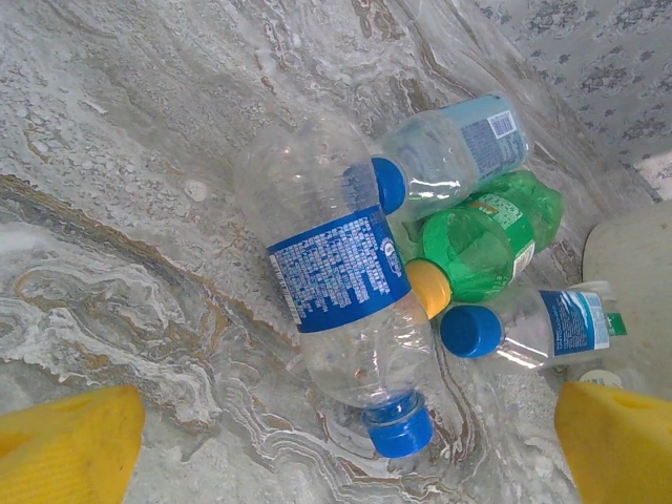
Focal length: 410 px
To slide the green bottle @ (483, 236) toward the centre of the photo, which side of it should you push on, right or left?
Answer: right
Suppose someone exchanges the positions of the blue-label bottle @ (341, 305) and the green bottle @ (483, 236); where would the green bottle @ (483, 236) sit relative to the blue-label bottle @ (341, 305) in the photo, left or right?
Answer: left
